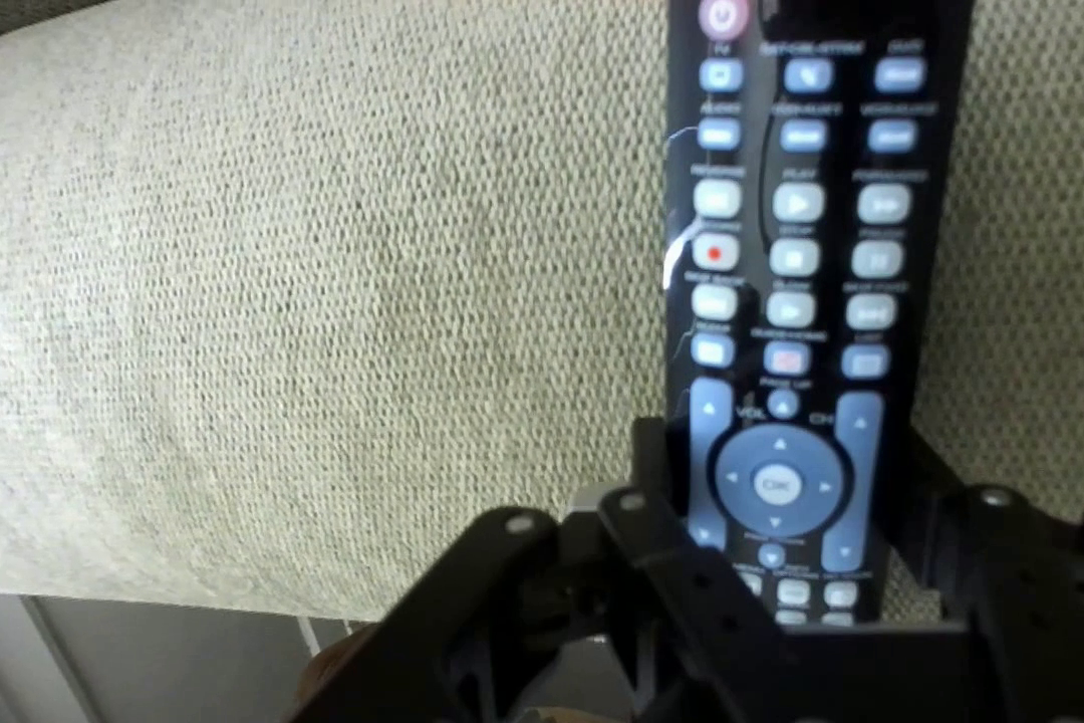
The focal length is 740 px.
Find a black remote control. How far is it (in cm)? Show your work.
Position in the image: (794, 302)
Endpoints: (668, 308), (924, 313)
Size in pixels = sqrt((924 - 668)**2 + (313 - 308)**2) = 256 px
Physical size ~ 4.7 cm
Depth = focal length * physical size / size in pixels = 740 * 4.7 / 256 = 13.6 cm
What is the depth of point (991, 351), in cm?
16.4
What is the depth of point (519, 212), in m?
0.189
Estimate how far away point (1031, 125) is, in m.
0.156
